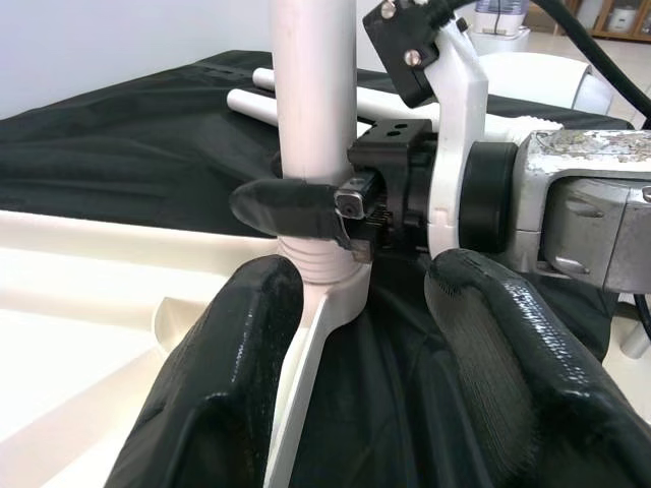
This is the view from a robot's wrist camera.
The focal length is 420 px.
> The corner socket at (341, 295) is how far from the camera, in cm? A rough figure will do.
20 cm
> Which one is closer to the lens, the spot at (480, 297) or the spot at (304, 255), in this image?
the spot at (480, 297)
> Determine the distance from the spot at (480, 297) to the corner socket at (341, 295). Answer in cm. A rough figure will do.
13 cm
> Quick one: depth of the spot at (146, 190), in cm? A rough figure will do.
32 cm
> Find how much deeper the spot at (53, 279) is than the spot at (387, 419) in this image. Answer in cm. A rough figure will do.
4 cm
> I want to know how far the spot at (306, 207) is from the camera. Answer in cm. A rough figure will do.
16 cm
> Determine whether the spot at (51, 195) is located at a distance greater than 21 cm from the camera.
yes
